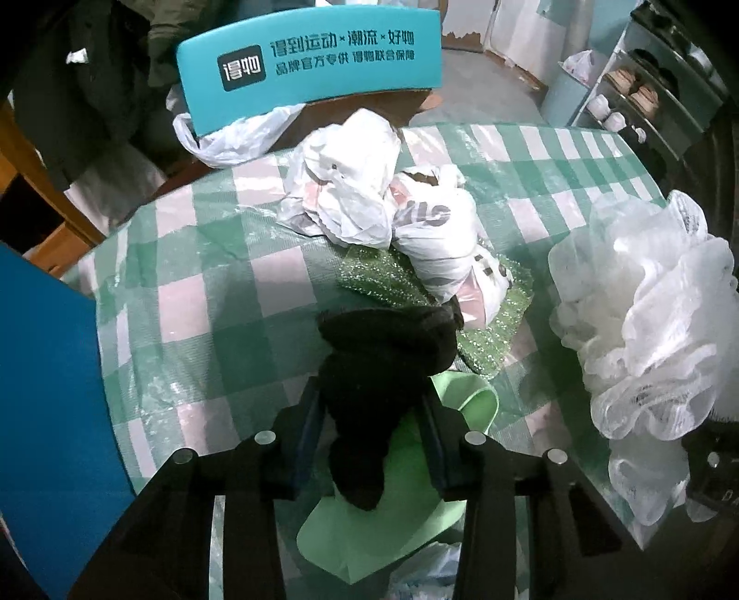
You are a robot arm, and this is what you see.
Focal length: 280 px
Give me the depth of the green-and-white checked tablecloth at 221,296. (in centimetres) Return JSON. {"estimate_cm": 13.8}
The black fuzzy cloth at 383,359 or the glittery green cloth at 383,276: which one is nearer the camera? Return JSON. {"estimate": "black fuzzy cloth"}
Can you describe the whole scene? A two-jawed gripper is over a table with a green-and-white checked cover, with a dark, soft item between its jaws. Around it are a light green sheet, a sparkly green cloth, bundled white plastic bags and a white mesh puff. Behind the table are a turquoise box with Chinese writing, some dark clothing and a rack of shoes.
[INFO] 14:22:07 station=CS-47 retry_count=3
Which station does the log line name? The log line names station CS-47.
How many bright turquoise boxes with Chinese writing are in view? One
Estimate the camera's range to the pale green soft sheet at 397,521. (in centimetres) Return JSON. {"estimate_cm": 9.3}
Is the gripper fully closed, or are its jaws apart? Jaws apart, around a black item
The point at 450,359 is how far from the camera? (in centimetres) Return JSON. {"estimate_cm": 10.7}
